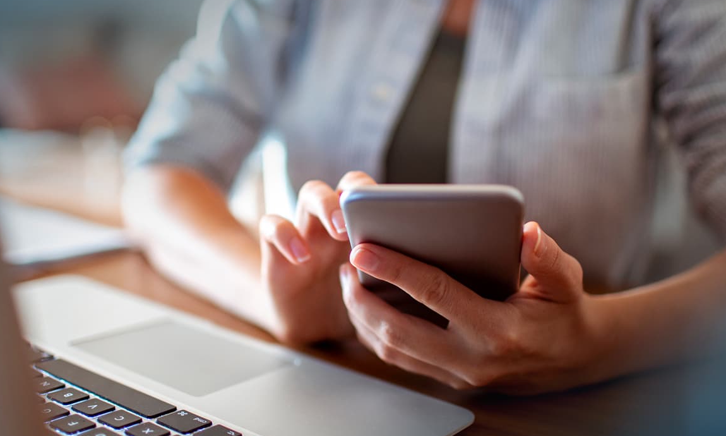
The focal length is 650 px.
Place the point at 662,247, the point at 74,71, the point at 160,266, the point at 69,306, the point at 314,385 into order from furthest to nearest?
1. the point at 74,71
2. the point at 662,247
3. the point at 160,266
4. the point at 69,306
5. the point at 314,385

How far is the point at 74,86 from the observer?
2.21 m

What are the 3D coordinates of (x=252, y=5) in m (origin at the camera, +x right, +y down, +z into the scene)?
(-0.11, -0.21, 0.63)

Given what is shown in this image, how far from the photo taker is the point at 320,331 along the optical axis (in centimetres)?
38

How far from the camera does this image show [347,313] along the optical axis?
37 cm

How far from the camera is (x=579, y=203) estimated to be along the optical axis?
0.54 m

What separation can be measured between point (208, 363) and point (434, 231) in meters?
0.15

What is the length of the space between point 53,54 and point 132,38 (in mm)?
310

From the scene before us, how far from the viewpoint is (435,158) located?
57 cm

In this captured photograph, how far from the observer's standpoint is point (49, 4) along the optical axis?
262cm

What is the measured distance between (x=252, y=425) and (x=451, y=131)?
358 mm

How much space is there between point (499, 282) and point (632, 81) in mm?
311

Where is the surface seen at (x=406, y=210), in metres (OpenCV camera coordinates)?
(0.02, 0.00, 0.25)

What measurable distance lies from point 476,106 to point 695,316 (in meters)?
0.25

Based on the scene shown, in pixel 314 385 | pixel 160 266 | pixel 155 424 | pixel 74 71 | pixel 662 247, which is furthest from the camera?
pixel 74 71

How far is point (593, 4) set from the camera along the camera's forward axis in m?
0.53

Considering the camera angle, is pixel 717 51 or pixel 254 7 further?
pixel 254 7

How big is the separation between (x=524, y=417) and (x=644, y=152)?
0.34 m

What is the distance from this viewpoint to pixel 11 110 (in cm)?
208

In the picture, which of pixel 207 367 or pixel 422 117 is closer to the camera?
pixel 207 367

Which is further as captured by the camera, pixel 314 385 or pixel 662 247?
pixel 662 247

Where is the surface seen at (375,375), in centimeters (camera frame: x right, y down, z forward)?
(1, 8, 34)

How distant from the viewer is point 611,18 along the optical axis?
0.52m
